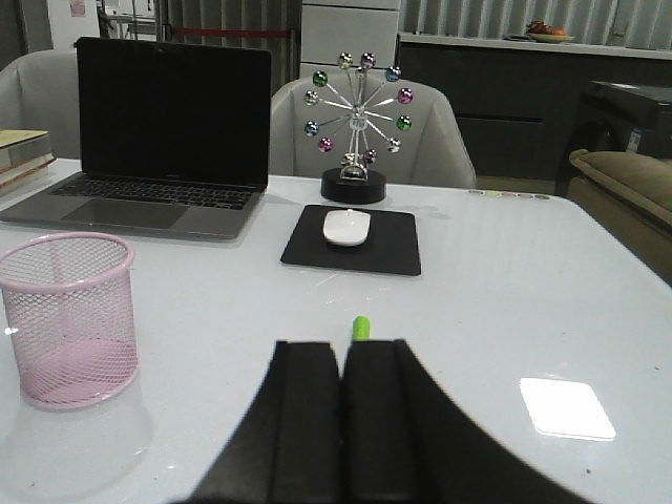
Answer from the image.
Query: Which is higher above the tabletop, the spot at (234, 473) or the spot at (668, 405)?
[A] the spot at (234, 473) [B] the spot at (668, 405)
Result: A
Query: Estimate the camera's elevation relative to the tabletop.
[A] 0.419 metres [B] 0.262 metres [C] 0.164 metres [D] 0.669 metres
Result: B
